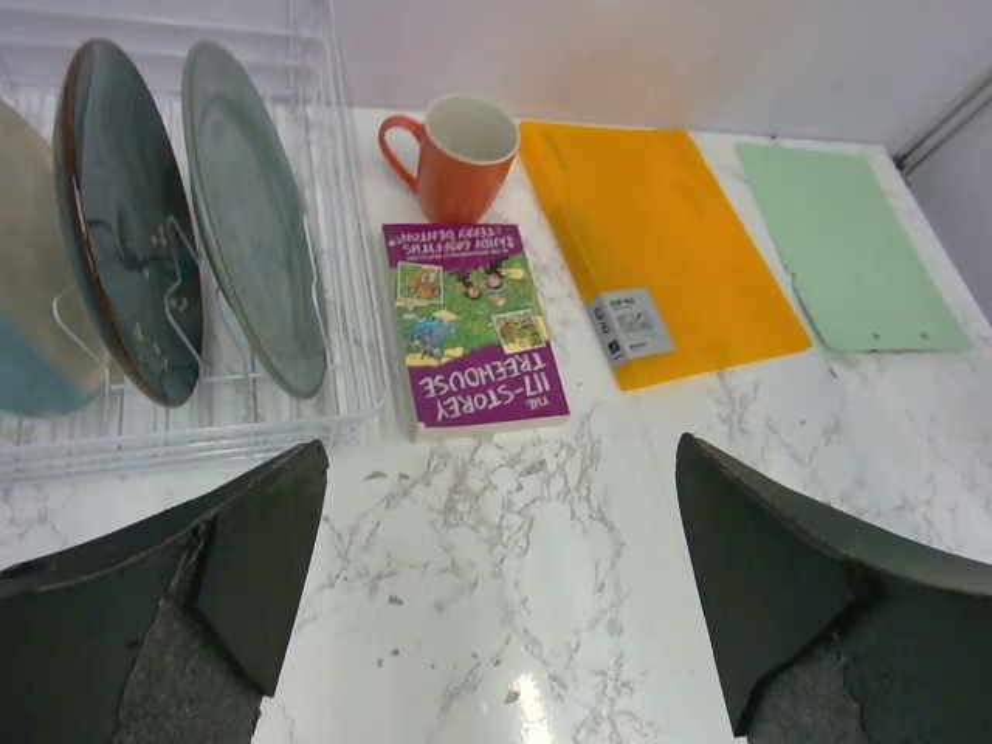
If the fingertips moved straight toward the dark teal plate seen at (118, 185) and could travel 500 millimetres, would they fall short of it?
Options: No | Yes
No
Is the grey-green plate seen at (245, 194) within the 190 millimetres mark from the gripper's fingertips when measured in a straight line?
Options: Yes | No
No
